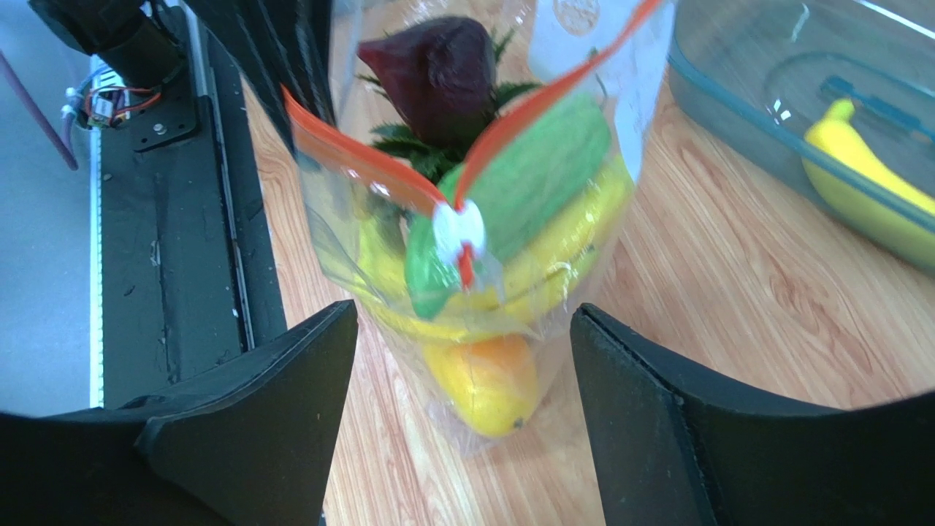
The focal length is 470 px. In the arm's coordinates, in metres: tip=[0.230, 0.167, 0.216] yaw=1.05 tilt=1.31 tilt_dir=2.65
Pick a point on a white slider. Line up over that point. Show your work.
White slider: pixel (459, 232)
Where the gripper would land: (490, 404)
Error right in the picture ≈ 0.004 m
Error up in the picture ≈ 0.011 m
Picture right, in the arm's axes = (cos(yaw), sin(yaw)) = (cos(1.05), sin(1.05)) = (0.498, 0.867)
Picture up, in the arm's axes = (-sin(yaw), cos(yaw)) = (-0.867, 0.498)
Move = error right * picture right + error up * picture up = 0.004 * (0.498, 0.867) + 0.011 * (-0.867, 0.498) = (-0.008, 0.009) m
Goal = tip + move = (0.230, 0.167) + (-0.008, 0.009) = (0.222, 0.176) m
Length of the move = sqrt((-0.008)^2 + 0.009^2) = 0.012 m
Lined up to begin with (within 0.02 m)? 0.012 < 0.02, so yes
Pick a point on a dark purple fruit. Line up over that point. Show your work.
Dark purple fruit: pixel (445, 66)
Where the gripper would land: (490, 404)
Error right in the picture ≈ -0.004 m
Error up in the picture ≈ 0.094 m
Picture right, in the arm's axes = (cos(yaw), sin(yaw)) = (cos(1.05), sin(1.05)) = (0.498, 0.867)
Picture up, in the arm's axes = (-sin(yaw), cos(yaw)) = (-0.867, 0.498)
Move = error right * picture right + error up * picture up = -0.004 * (0.498, 0.867) + 0.094 * (-0.867, 0.498) = (-0.083, 0.043) m
Goal = tip + move = (0.230, 0.167) + (-0.083, 0.043) = (0.147, 0.210) m
Length of the move = sqrt((-0.083)^2 + 0.043^2) = 0.093 m
Lined up to begin with (within 0.02 m)? 0.093 >= 0.02, so no
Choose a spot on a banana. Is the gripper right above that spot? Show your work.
Banana: pixel (846, 145)
Where the gripper would land: (490, 404)
Error right in the picture ≈ 0.257 m
Error up in the picture ≈ 0.163 m
Picture right, in the arm's axes = (cos(yaw), sin(yaw)) = (cos(1.05), sin(1.05)) = (0.498, 0.867)
Picture up, in the arm's axes = (-sin(yaw), cos(yaw)) = (-0.867, 0.498)
Move = error right * picture right + error up * picture up = 0.257 * (0.498, 0.867) + 0.163 * (-0.867, 0.498) = (-0.013, 0.304) m
Goal = tip + move = (0.230, 0.167) + (-0.013, 0.304) = (0.217, 0.471) m
Length of the move = sqrt((-0.013)^2 + 0.304^2) = 0.304 m
Lined up (within 0.02 m)? 0.304 >= 0.02, so no
